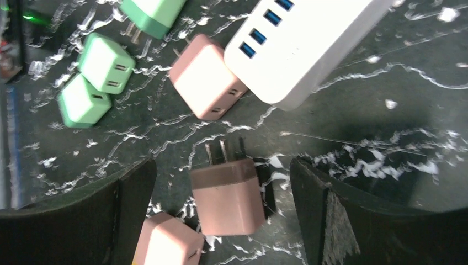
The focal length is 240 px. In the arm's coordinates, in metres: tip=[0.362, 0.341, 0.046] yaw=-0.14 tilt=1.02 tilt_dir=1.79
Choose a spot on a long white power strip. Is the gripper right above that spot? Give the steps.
Long white power strip: at (296, 37)
Going straight down, the gripper lands at: (222, 163)
Error right in the picture ≈ 0.050 m
Error up in the picture ≈ 0.067 m
Picture right, in the arm's axes = (cos(yaw), sin(yaw)) = (cos(-0.14), sin(-0.14)) = (0.990, -0.140)
Picture up, in the arm's axes = (-sin(yaw), cos(yaw)) = (0.140, 0.990)
Move = error right × picture right + error up × picture up = 0.050 × (0.990, -0.140) + 0.067 × (0.140, 0.990) = (0.059, 0.059) m
New position = tip + move = (0.362, 0.341) + (0.059, 0.059) = (0.421, 0.400) m
Distance to move = √(0.059² + 0.059²) = 0.083 m
Lined up (within 0.02 m)? 0.083 ≥ 0.02, so no
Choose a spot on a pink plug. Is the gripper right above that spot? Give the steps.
Pink plug: at (210, 88)
Going straight down, the gripper lands at: (222, 163)
Error right in the picture ≈ -0.009 m
Error up in the picture ≈ 0.048 m
Picture right, in the arm's axes = (cos(yaw), sin(yaw)) = (cos(-0.14), sin(-0.14)) = (0.990, -0.140)
Picture up, in the arm's axes = (-sin(yaw), cos(yaw)) = (0.140, 0.990)
Move = error right × picture right + error up × picture up = -0.009 × (0.990, -0.140) + 0.048 × (0.140, 0.990) = (-0.002, 0.049) m
New position = tip + move = (0.362, 0.341) + (-0.002, 0.049) = (0.360, 0.390) m
Distance to move = √((-0.002)² + 0.049²) = 0.049 m
Lined up (within 0.02 m)? 0.049 ≥ 0.02, so no
